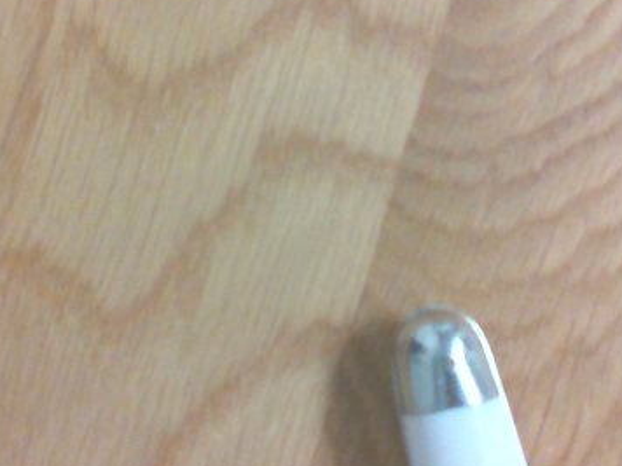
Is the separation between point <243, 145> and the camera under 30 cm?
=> yes
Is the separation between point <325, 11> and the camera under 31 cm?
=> yes
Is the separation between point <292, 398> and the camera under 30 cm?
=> yes
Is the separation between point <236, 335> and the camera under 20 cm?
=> yes
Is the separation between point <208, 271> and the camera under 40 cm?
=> yes
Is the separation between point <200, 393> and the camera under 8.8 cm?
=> no
